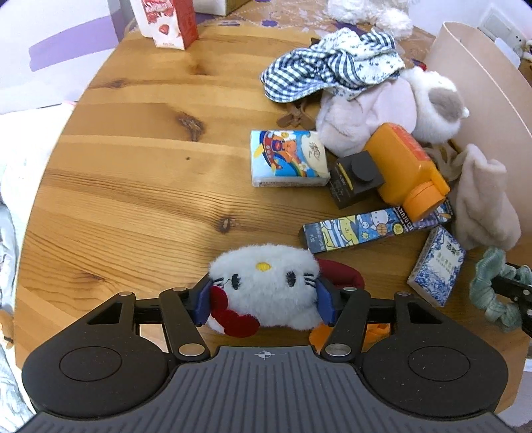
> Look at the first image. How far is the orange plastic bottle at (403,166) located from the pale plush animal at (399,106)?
about 6.8 cm
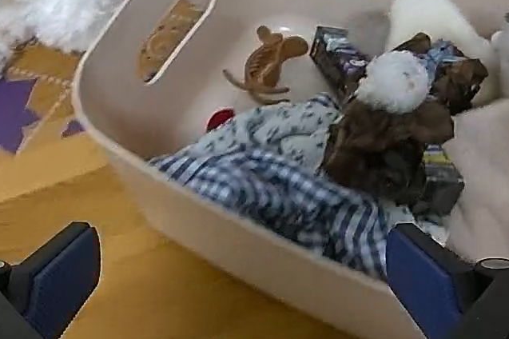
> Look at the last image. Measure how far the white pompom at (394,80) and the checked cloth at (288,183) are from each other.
about 6.3 cm
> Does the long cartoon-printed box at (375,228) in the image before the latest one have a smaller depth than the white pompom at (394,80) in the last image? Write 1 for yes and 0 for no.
1
